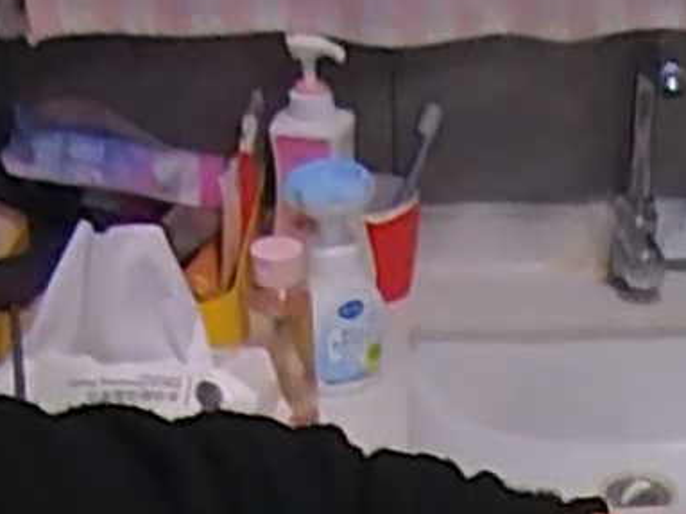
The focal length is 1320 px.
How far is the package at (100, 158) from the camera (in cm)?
113.1
